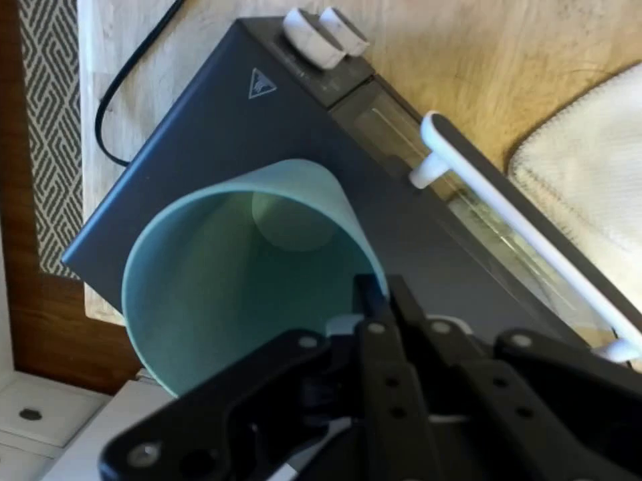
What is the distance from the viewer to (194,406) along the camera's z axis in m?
0.095

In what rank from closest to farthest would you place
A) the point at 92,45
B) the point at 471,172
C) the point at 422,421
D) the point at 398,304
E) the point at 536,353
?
the point at 422,421
the point at 536,353
the point at 398,304
the point at 471,172
the point at 92,45

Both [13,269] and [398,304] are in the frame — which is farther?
[13,269]

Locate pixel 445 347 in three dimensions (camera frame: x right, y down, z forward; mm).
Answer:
(30, 26, 120)

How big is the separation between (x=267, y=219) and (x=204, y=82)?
0.085 metres

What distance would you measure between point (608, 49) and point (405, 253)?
0.902ft

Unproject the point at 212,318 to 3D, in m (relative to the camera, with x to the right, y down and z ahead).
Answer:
(-0.047, 0.034, 0.210)

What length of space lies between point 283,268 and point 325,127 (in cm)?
8.1

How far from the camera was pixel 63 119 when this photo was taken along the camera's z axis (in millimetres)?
1379

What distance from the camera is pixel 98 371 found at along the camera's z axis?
166.2 cm

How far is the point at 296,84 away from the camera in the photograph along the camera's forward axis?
0.267m

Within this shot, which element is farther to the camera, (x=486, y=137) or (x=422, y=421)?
(x=486, y=137)

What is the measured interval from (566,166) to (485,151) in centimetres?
6.8

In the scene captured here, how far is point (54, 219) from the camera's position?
149.4cm

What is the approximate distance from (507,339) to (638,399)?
0.095ft

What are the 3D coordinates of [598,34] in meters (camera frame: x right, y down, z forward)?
(0.224, -0.167, 0.412)

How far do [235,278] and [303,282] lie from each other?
38 millimetres

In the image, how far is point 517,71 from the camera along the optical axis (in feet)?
1.410

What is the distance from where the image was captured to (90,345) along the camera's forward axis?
1.632m

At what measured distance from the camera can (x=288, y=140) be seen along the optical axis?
0.279 m

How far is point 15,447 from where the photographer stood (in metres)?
1.414

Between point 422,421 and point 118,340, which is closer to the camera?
point 422,421

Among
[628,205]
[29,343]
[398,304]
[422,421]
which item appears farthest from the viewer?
[29,343]
